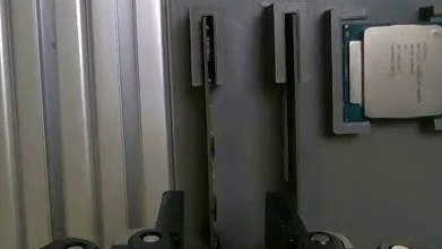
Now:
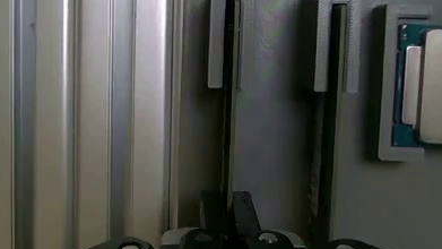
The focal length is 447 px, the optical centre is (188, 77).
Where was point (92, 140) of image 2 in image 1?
[108, 133]
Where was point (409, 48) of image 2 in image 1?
[351, 43]
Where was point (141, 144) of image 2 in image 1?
[148, 133]
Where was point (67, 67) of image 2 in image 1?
[84, 76]
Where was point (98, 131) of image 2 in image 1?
[113, 126]
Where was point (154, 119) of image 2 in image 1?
[156, 113]
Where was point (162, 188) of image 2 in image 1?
[166, 167]
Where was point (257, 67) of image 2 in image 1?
[235, 66]
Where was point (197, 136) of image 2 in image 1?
[191, 124]
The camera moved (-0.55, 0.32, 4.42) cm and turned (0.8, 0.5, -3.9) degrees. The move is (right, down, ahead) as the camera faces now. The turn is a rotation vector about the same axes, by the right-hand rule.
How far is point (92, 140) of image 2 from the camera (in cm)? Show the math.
Match in image 1: (108, 133)
Lens distortion: small
Corrected for the turn = (108, 133) rotated by (-0.8, -0.5, 3.9) degrees = (100, 134)
Shift in x = 100 - 92 = 8 px, too small to triangulate
Depth ≈ 18.2 cm
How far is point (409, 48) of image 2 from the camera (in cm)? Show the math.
Match in image 1: (351, 43)
Lens distortion: small
Corrected for the turn = (351, 43) rotated by (-0.8, -0.5, 3.9) degrees = (348, 60)
Shift in x = 348 - 409 = -61 px
Pixels from centre = 348 - 188 = 160 px
Depth = (focal length · move right - pixels from centre · move ahead) / shift = (447 · (-0.55) - 160 · 4.42) / (-61) = (-245.85 - 707.2) / (-61) = -953.05 / (-61) = 15.6 cm
